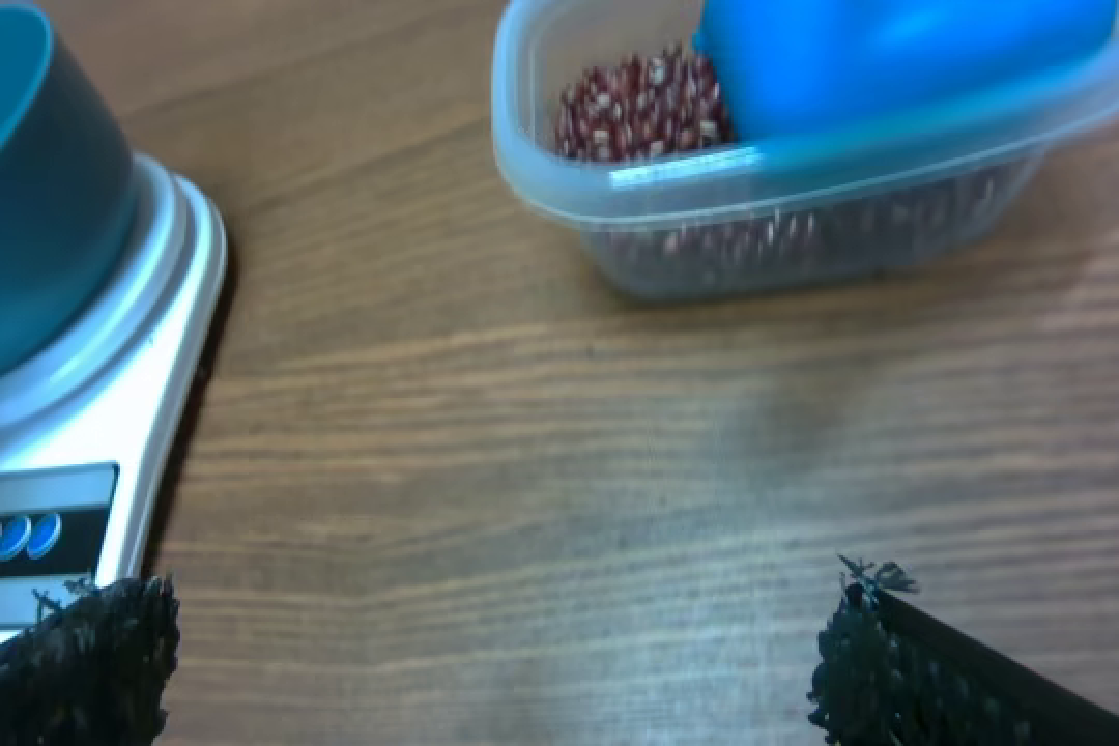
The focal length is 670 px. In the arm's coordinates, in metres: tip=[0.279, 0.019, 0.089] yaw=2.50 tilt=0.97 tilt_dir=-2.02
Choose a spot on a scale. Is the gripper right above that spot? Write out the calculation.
Scale: pixel (5, 479)
Where the gripper would land: (610, 677)
Gap right in the picture ≈ -0.220 m
Gap up in the picture ≈ 0.069 m
Picture right, in the arm's axes = (cos(yaw), sin(yaw)) = (cos(2.50), sin(2.50)) = (-0.801, 0.598)
Picture up, in the arm's axes = (-sin(yaw), cos(yaw)) = (-0.598, -0.801)
Move = gap right · picture right + gap up · picture up = -0.220 · (-0.801, 0.598) + 0.069 · (-0.598, -0.801) = (0.135, -0.187) m
New position = tip + move = (0.279, 0.019) + (0.135, -0.187) = (0.414, -0.168) m
Length of the move = √(0.135² + (-0.187)²) = 0.231 m
Lined up (within 0.02 m)? 0.231 ≥ 0.02, so no
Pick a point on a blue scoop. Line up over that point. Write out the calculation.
Blue scoop: pixel (825, 63)
Where the gripper would land: (610, 677)
Gap right in the picture ≈ 0.068 m
Gap up in the picture ≈ 0.114 m
Picture right, in the arm's axes = (cos(yaw), sin(yaw)) = (cos(2.50), sin(2.50)) = (-0.801, 0.598)
Picture up, in the arm's axes = (-sin(yaw), cos(yaw)) = (-0.598, -0.801)
Move = gap right · picture right + gap up · picture up = 0.068 · (-0.801, 0.598) + 0.114 · (-0.598, -0.801) = (-0.123, -0.051) m
New position = tip + move = (0.279, 0.019) + (-0.123, -0.051) = (0.156, -0.032) m
Length of the move = √((-0.123)² + (-0.051)²) = 0.133 m
Lined up before the move (within 0.02 m)? 0.133 ≥ 0.02, so no
